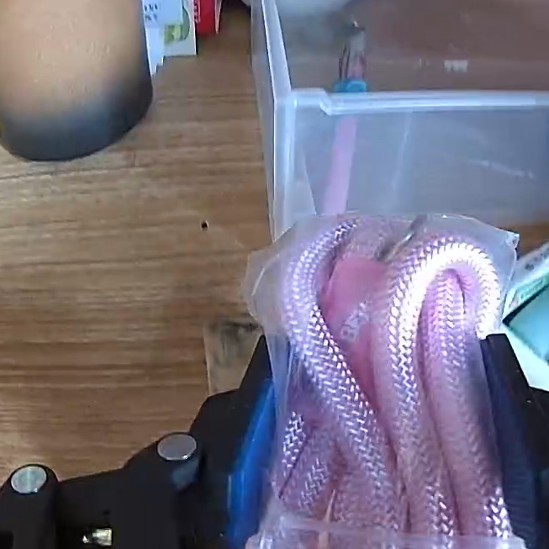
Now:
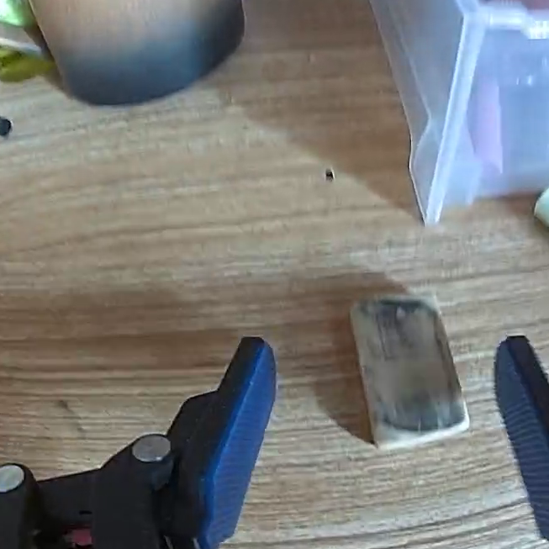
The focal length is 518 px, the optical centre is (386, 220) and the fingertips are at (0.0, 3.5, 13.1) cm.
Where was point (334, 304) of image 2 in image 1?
[195, 326]
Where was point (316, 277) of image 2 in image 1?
[184, 304]
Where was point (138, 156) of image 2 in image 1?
[58, 204]
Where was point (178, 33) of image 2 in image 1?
[94, 105]
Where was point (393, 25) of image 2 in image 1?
[266, 101]
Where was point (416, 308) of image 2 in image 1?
[254, 329]
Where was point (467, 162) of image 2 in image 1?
[308, 218]
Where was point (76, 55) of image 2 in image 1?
[12, 118]
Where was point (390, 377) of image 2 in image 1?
[228, 381]
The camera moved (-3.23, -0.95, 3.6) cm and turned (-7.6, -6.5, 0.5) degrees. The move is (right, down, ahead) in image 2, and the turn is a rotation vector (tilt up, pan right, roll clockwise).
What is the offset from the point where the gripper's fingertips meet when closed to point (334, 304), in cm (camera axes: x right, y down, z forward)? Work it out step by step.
In image 1: (195, 326)
Lens distortion: too large to triangulate
Estimated depth ≈ 14.7 cm
Right of the camera = (x - centre x) · depth / focal length = (334 - 386) · 14.7 / 518 = -1.5 cm
Down from the camera = (y - centre y) · depth / focal length = (304 - 220) · 14.7 / 518 = 2.4 cm
Offset = (right, down, depth) - fingertips = (-1.5, 2.4, 14.7) - (0.0, 3.5, 13.1) = (-1.5, -1.1, 1.6) cm
Would closing now pinch that exact spot? no
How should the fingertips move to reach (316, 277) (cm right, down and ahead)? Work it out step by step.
In image 1: (184, 304)
Lens distortion: too large to triangulate
Estimated depth ≈ 15.2 cm
Right of the camera = (x - centre x) · depth / focal length = (316 - 386) · 15.2 / 518 = -2.1 cm
Down from the camera = (y - centre y) · depth / focal length = (277 - 220) · 15.2 / 518 = 1.7 cm
Offset = (right, down, depth) - fingertips = (-2.1, 1.7, 15.2) - (0.0, 3.5, 13.1) = (-2.1, -1.8, 2.1) cm
Would closing now pinch that exact spot? no
